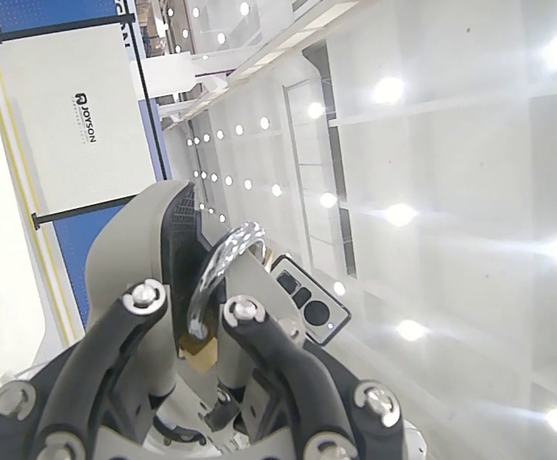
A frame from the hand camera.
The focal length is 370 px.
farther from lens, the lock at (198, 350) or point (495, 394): Point (495, 394)
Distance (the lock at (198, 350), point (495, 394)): 17.8ft
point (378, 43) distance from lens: 14.9ft
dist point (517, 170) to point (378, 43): 7.0ft
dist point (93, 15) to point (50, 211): 4.0ft
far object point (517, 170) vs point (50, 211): Point (517, 170)
